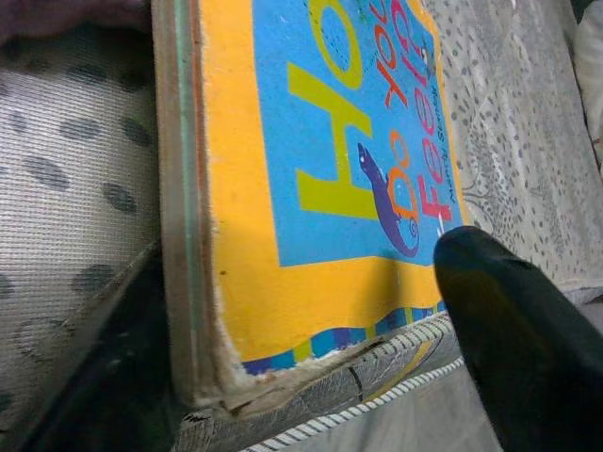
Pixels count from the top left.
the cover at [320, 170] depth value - 9.3 cm
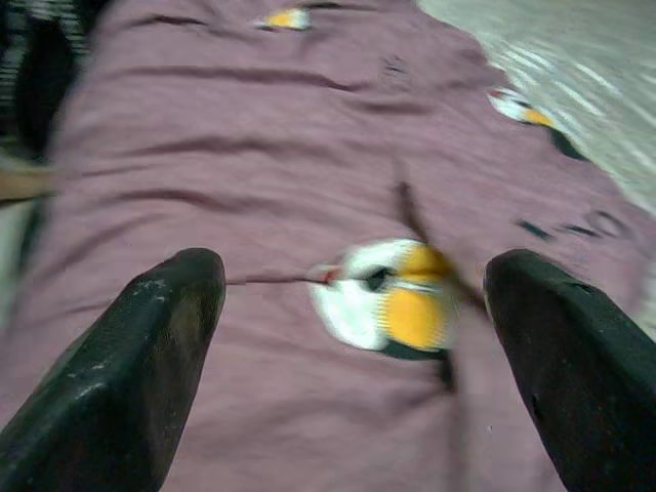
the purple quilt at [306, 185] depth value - 30.3 cm
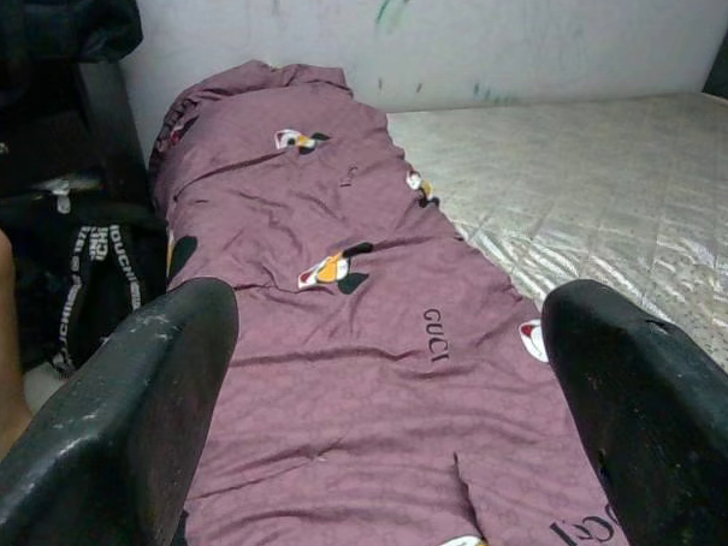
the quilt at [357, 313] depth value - 64.0 cm
